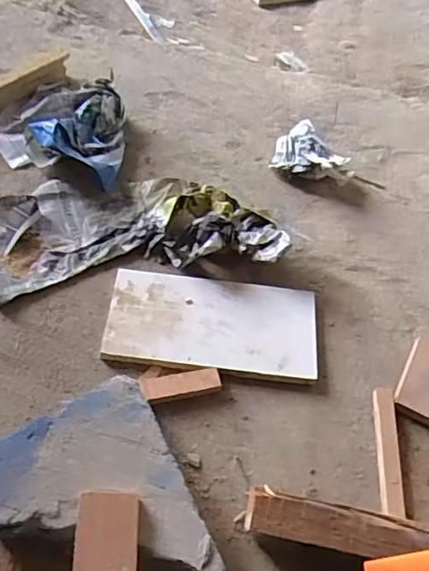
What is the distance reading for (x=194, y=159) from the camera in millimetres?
910

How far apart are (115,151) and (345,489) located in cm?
58.6

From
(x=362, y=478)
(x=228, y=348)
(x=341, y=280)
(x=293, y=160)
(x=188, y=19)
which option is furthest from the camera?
(x=188, y=19)

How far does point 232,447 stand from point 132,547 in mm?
193

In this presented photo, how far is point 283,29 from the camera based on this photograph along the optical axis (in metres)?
1.23

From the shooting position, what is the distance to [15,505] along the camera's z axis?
490mm

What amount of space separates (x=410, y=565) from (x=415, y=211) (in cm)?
71.4

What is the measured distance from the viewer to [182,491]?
522mm

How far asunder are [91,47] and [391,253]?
660 millimetres

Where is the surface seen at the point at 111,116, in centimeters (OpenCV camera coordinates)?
(-16.4, -26.4, 88.7)

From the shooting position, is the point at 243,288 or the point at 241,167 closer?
the point at 243,288

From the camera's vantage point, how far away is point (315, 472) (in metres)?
0.63

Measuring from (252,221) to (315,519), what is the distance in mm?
404

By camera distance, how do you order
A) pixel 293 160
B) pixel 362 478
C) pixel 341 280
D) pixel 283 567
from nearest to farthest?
pixel 283 567 < pixel 362 478 < pixel 341 280 < pixel 293 160

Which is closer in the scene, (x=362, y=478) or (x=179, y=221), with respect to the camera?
(x=362, y=478)

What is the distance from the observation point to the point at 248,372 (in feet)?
2.23

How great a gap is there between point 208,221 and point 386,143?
1.392 ft

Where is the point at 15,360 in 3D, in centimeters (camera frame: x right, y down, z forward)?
(-24.8, 9.4, 66.2)

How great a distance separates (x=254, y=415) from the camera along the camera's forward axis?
659mm

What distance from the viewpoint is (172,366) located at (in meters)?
0.67

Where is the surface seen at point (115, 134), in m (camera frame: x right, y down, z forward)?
(-0.158, -0.236, 0.886)

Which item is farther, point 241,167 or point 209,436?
point 241,167

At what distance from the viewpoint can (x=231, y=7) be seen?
4.122 ft
